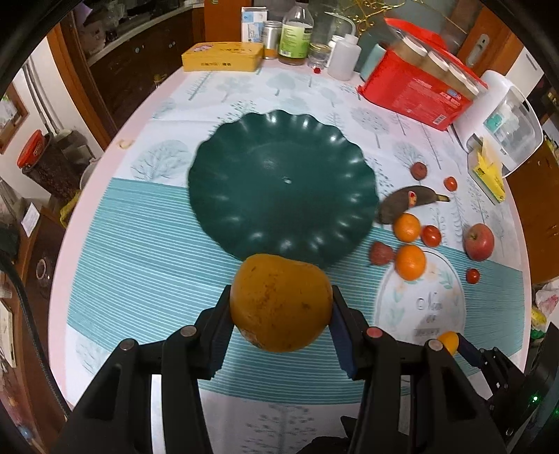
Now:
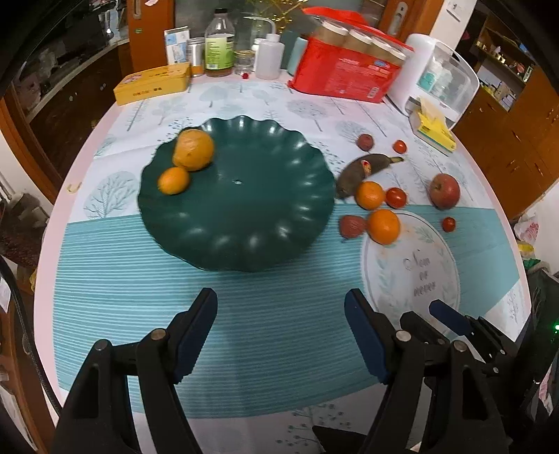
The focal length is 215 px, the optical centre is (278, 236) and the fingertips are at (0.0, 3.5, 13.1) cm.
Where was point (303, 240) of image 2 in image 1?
[331, 255]
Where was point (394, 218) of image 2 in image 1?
[422, 257]
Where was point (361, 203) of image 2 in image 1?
[397, 233]
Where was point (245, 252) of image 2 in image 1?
[274, 252]
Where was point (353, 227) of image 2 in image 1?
[380, 255]
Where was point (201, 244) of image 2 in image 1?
[237, 232]
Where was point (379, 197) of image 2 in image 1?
[414, 232]
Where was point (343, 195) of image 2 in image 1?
[381, 221]
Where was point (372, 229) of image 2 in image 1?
[398, 262]
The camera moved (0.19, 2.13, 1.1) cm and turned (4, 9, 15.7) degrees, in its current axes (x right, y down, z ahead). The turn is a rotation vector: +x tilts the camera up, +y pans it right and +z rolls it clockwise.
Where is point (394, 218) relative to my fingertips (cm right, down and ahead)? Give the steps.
Same point in image 1: (422, 257)
Lens distortion: significant, but it mostly cancels in the depth
Corrected for the turn = (422, 257) rotated by (-4, -9, -15.7) degrees = (380, 237)
Parallax in y = 237 − 218 = 19 px
Pixels from centre = 237 − 236 = 1 px
Depth = (focal length × move down − pixels from centre × move ahead) ÷ parallax = (215 × 2.13 − 1 × 1.1) ÷ 19 = (457.95 − 1.1) ÷ 19 = 456.85 ÷ 19 = 24.0 cm
Right of the camera ≈ 14.5 cm
Down from the camera ≈ -2.3 cm
From the fingertips = (right, down, depth) − fingertips = (14.5, -2.3, 24.0) − (0.0, 3.5, 13.1) = (14.5, -5.8, 10.9) cm
Between the fingers? no
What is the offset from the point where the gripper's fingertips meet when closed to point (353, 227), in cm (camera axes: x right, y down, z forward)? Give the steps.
Same point in image 1: (380, 255)
Lens distortion: small
Corrected for the turn = (380, 255) rotated by (-4, -9, -15.7) degrees = (345, 246)
Parallax in y = 246 − 227 = 19 px
Pixels from centre = 246 − 236 = 10 px
Depth = (focal length × move down − pixels from centre × move ahead) ÷ parallax = (215 × 2.13 − 10 × 1.1) ÷ 19 = (457.95 − 11) ÷ 19 = 446.95 ÷ 19 = 23.5 cm
Right of the camera ≈ 8.5 cm
Down from the camera ≈ -1.0 cm
From the fingertips = (right, down, depth) − fingertips = (8.5, -1.0, 23.5) − (0.0, 3.5, 13.1) = (8.5, -4.5, 10.4) cm
Between the fingers? no
